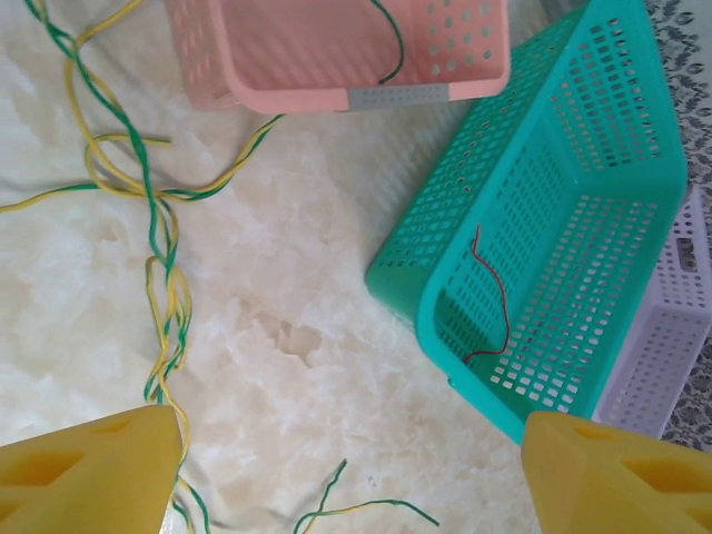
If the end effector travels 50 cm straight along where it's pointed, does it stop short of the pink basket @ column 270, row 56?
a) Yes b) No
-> b) No
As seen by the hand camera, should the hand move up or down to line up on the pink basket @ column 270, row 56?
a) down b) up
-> b) up
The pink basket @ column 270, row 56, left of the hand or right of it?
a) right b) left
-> b) left
